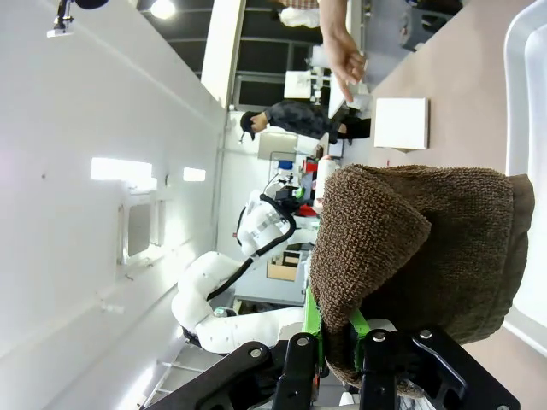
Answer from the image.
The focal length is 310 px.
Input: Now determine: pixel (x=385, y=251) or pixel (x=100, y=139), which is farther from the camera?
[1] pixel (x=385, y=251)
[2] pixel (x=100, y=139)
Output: 2
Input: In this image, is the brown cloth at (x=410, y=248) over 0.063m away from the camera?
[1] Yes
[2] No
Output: 1
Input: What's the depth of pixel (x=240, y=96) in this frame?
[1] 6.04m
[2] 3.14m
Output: 1
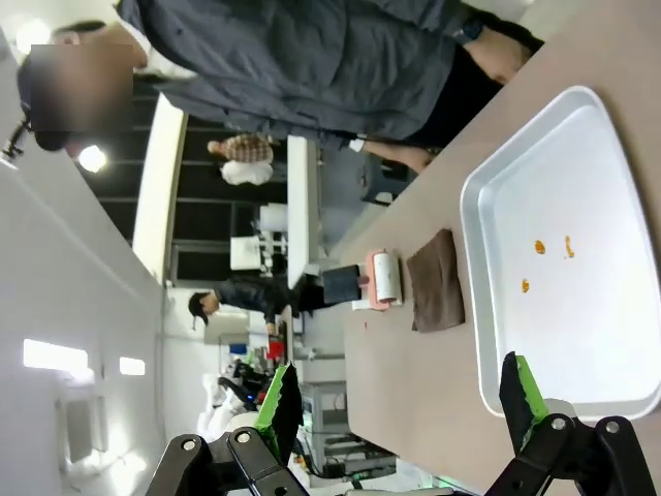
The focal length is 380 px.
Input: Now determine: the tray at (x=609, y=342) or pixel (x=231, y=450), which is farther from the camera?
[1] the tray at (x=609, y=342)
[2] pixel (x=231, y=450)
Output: 1
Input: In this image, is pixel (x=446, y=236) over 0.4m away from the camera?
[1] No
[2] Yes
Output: 2
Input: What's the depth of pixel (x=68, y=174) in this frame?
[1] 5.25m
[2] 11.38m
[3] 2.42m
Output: 3
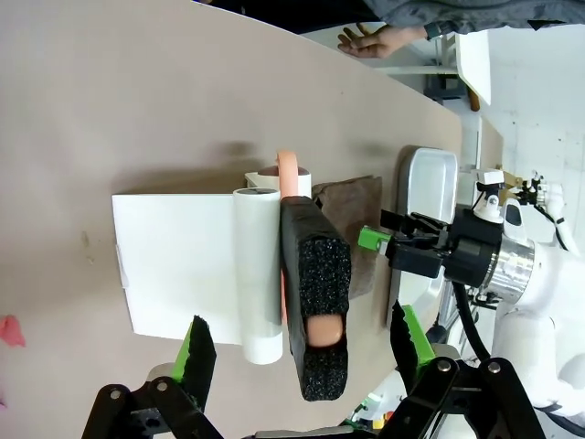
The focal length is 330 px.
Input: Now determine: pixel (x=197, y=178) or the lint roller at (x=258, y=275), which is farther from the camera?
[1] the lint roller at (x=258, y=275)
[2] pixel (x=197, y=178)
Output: 2
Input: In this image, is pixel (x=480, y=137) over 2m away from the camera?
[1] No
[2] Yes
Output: 1
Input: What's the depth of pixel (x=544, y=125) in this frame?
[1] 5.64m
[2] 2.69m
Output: 2
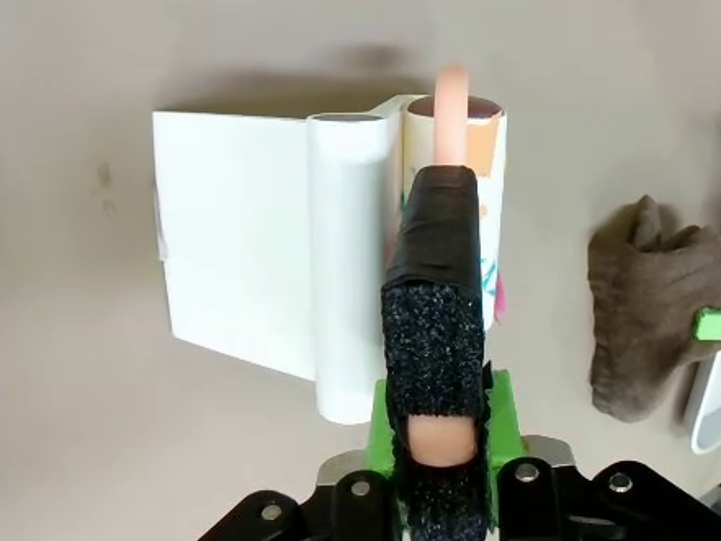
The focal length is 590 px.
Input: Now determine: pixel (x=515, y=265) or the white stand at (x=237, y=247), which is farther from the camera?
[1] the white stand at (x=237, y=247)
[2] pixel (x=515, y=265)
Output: 2
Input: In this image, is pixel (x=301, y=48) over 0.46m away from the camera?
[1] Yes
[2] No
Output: 2
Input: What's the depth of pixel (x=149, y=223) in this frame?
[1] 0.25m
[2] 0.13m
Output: 1
